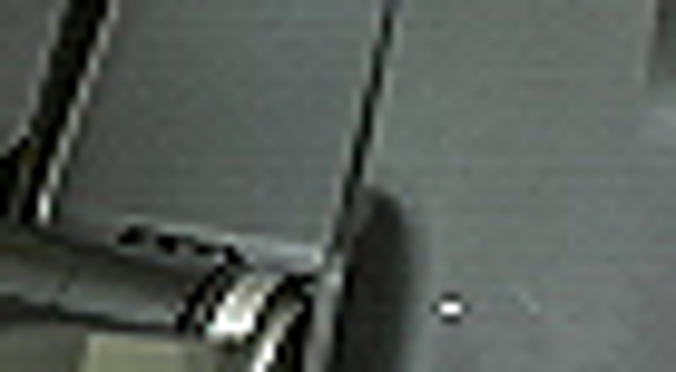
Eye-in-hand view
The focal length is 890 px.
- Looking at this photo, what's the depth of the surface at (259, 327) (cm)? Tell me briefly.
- Around 34.7 cm.
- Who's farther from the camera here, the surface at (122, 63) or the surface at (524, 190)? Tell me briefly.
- The surface at (122, 63).
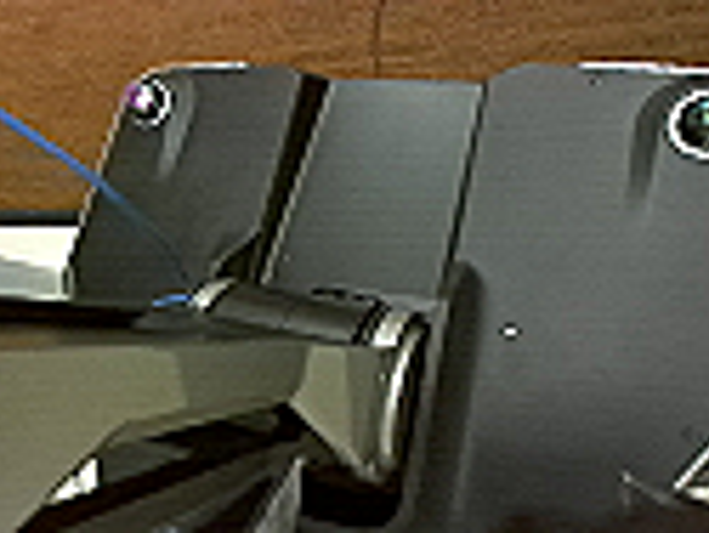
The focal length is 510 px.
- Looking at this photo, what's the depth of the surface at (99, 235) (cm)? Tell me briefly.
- Around 56.6 cm.
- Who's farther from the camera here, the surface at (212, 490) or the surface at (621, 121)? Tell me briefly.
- The surface at (621, 121).
